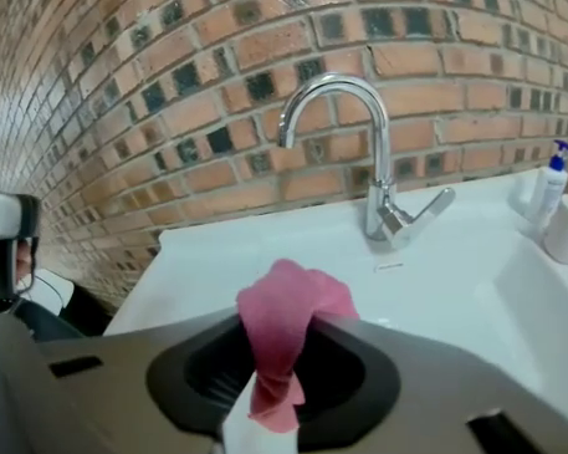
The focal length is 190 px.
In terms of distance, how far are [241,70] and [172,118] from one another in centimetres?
15.6

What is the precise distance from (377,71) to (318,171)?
7.50 inches

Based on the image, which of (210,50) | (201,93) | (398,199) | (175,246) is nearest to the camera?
(210,50)

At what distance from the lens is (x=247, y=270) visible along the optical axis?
1.144 ft

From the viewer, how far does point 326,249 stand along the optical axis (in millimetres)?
333

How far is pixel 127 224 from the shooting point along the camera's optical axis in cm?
45.9

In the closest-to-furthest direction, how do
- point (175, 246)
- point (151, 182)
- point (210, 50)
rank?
point (210, 50) < point (151, 182) < point (175, 246)

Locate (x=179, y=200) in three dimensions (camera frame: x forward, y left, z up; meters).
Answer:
(0.390, 0.239, 0.057)

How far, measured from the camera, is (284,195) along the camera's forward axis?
36.3 cm

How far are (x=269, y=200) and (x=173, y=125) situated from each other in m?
0.237

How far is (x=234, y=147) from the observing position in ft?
1.011

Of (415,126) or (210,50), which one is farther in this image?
(415,126)

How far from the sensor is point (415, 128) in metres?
0.258

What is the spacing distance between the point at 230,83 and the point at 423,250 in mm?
421

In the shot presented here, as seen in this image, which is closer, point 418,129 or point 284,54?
point 284,54

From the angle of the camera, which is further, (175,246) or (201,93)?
(175,246)

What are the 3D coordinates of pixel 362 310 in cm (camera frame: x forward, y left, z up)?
(25.8, -11.6, -12.5)

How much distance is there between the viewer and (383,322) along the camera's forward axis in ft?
0.787

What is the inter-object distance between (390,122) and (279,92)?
0.622 ft

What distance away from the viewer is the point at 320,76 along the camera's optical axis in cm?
16.9

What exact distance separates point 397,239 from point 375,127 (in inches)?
5.90

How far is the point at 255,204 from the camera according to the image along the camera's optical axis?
1.250 ft

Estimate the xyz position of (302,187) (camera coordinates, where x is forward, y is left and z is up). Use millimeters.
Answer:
(348, -36, 75)
